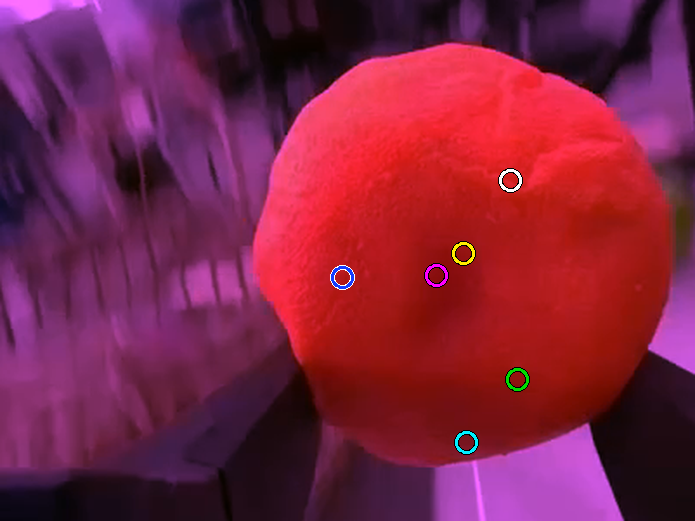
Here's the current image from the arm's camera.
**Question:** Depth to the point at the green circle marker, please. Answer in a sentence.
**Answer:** The point at the green circle marker appears at a camera distance of 3.2 inches.

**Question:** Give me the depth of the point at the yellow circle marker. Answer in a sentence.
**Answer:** The camera sees the point at the yellow circle marker at a depth of 3.2 inches.

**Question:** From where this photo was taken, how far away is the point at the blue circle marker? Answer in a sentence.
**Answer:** The point at the blue circle marker has a depth from the camera of 3.3 inches.

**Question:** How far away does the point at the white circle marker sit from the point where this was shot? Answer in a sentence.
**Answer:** The depth at the point at the white circle marker is 3.1 inches.

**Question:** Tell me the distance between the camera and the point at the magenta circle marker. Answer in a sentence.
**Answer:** The range from the camera to the point at the magenta circle marker is 3.2 inches.

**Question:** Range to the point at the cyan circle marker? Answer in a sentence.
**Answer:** Looking through the camera, the point at the cyan circle marker is about 3.5 inches away.

